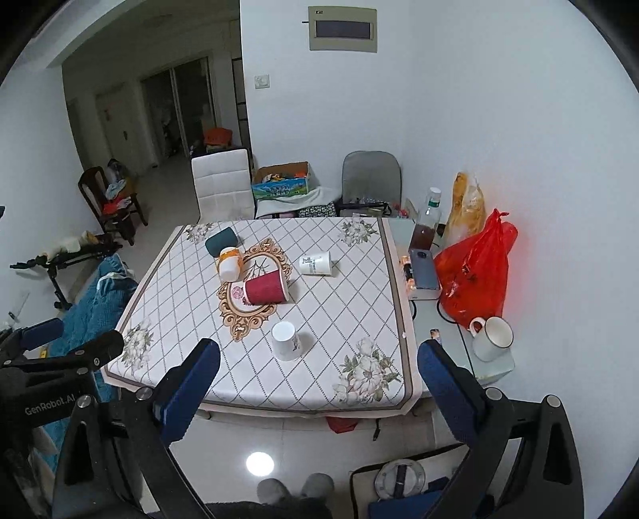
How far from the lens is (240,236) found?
89.0 cm

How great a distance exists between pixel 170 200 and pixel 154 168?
216.8cm

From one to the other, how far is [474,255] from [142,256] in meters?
2.54

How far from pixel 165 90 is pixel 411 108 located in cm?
486.9

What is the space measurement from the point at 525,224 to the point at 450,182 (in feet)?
1.54

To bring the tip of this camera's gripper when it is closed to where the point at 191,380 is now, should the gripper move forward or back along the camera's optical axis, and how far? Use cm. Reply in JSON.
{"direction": "back", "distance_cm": 4.5}

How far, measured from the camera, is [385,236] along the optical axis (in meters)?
0.87

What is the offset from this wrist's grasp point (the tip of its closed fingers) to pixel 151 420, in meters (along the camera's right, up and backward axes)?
(-0.056, -0.013, 0.074)

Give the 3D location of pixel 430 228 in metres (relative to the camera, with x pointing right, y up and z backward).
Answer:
(0.359, 0.135, -0.723)

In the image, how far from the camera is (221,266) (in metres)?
0.70

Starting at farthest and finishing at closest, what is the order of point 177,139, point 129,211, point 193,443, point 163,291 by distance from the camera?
1. point 177,139
2. point 129,211
3. point 193,443
4. point 163,291

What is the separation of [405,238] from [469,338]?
445 mm

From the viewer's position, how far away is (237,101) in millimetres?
3242

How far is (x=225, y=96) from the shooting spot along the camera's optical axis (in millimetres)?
3143

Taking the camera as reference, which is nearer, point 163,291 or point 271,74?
point 163,291

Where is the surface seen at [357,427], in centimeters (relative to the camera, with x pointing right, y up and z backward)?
(18.9, -76.0, -100.9)

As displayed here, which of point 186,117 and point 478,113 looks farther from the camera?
point 186,117

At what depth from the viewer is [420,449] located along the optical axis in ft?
2.90

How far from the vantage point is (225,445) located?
91.9 cm

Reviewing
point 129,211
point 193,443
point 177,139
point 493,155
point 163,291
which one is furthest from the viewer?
point 177,139

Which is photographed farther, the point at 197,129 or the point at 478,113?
the point at 197,129

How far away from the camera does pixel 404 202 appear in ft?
4.88

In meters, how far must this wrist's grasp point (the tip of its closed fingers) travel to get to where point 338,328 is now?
0.49

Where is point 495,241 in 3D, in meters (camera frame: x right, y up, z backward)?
(0.431, 0.071, -0.484)

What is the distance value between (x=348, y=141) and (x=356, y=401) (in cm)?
144.5

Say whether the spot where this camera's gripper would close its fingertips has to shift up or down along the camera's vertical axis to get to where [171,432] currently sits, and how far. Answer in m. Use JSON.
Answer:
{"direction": "down", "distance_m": 0.022}

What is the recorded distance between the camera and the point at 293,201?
144.6 cm
